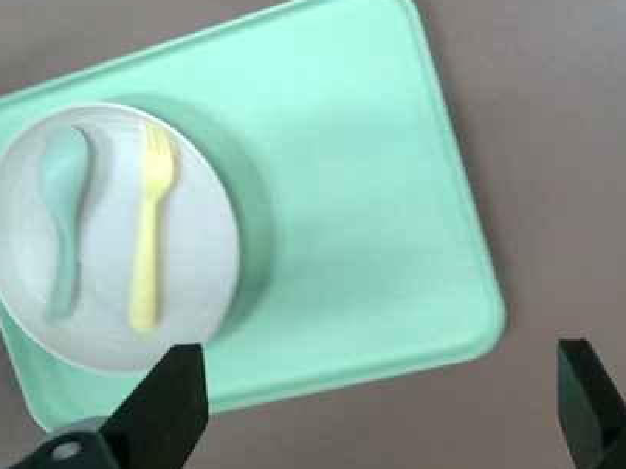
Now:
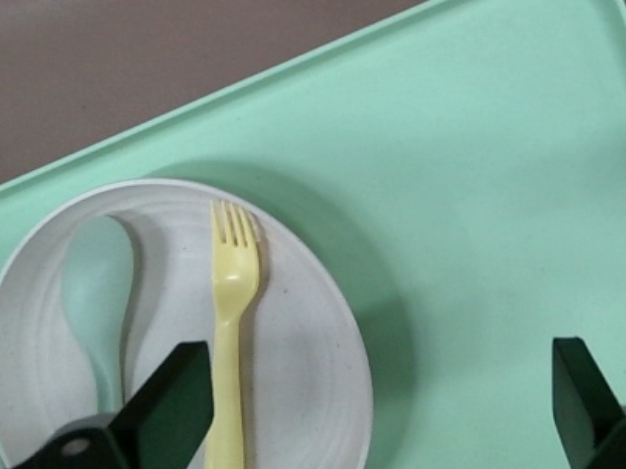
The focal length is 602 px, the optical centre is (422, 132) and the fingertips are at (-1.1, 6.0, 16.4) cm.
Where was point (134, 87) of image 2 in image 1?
[96, 39]
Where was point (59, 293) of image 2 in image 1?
[36, 177]
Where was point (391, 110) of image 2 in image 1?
[268, 71]
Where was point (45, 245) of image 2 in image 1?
[29, 143]
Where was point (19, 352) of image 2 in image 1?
[7, 216]
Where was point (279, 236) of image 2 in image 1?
[188, 150]
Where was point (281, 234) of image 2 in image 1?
[189, 149]
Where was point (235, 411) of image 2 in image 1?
[151, 265]
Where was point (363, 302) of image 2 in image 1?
[242, 197]
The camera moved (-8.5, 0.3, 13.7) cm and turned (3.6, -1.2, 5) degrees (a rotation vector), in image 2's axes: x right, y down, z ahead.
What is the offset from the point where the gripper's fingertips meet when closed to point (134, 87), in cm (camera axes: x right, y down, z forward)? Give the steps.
In image 1: (96, 39)
Lens distortion: small, but the shift is too small to rely on once the turn is undone
Depth ≈ 30.2 cm
Right of the camera ≈ -14.6 cm
Down from the camera ≈ -2.3 cm
Offset = (right, down, depth) − fingertips = (-14.6, -2.3, 30.2) − (-1.1, 6.0, 16.4) = (-13.5, -8.3, 13.8) cm
Between the fingers? no
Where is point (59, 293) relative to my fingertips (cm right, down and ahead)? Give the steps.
In image 1: (36, 177)
Lens distortion: small
Corrected for the turn = (36, 177) rotated by (-3.6, 1.2, -5) degrees = (57, 247)
Shift in y = 247 − 293 = -46 px
Pixels from centre = 247 − 132 = 115 px
Depth = (focal length × move down − pixels from centre × move ahead) ÷ shift = (602 × 0.3 − 115 × 13.7) ÷ (-46) = (180.6 − 1575.5) ÷ (-46) = -1394.9 ÷ (-46) = 30.3 cm
Right of the camera ≈ -18.4 cm
Down from the camera ≈ 8.2 cm
Offset = (right, down, depth) − fingertips = (-18.4, 8.2, 30.3) − (-1.1, 6.0, 16.4) = (-17.3, 2.2, 13.9) cm
Between the fingers? no
